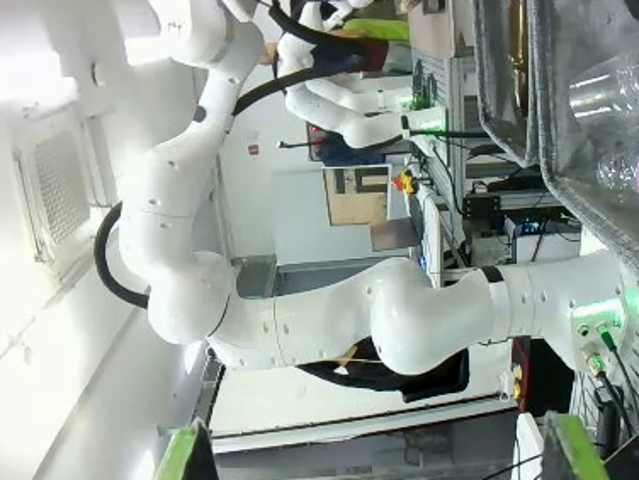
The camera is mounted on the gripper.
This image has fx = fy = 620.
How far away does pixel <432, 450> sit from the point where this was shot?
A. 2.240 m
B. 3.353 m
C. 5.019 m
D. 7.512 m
B. 3.353 m
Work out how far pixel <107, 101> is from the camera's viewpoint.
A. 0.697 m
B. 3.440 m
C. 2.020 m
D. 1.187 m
B. 3.440 m
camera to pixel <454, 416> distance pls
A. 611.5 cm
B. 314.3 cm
B. 314.3 cm
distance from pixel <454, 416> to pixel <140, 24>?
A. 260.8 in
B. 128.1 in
B. 128.1 in
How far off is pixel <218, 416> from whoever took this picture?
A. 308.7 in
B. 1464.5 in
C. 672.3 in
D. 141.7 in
D. 141.7 in
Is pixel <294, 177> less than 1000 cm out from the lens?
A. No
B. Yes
B. Yes
